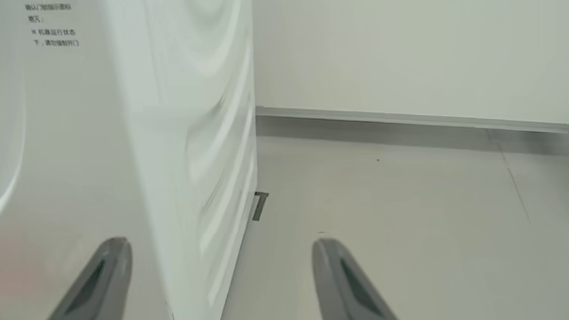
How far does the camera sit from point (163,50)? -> 0.357 m.
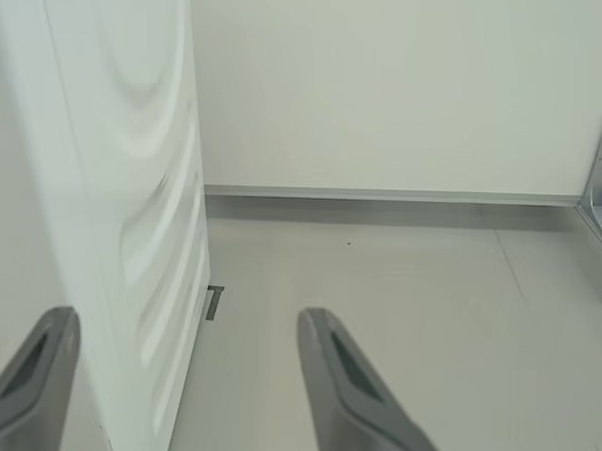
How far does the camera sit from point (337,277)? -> 0.936 m.
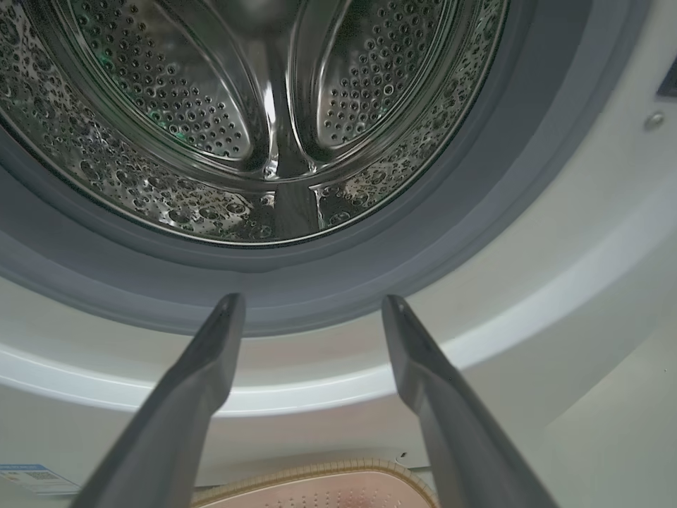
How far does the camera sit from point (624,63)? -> 0.145 m.
